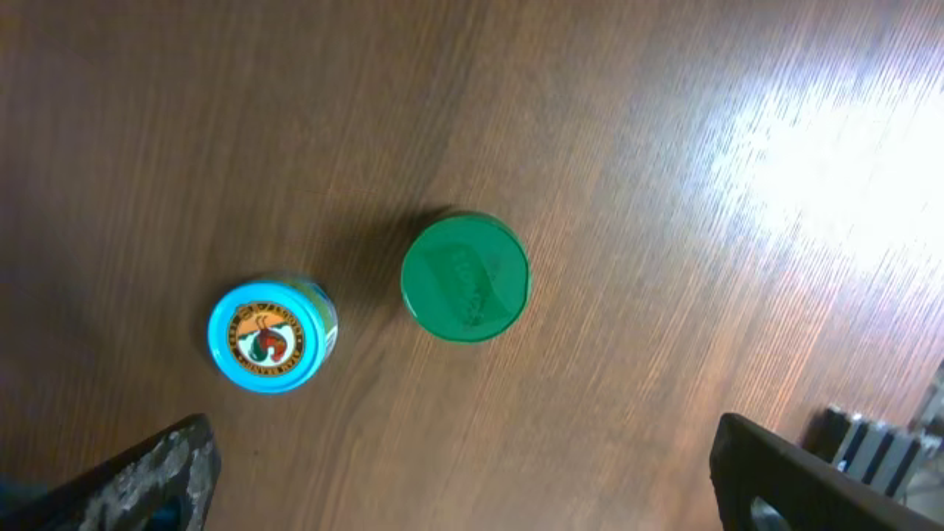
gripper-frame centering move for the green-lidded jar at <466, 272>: left by 0.001 m and down by 0.031 m
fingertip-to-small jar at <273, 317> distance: 0.235 m
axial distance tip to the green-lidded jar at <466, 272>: 0.143 m
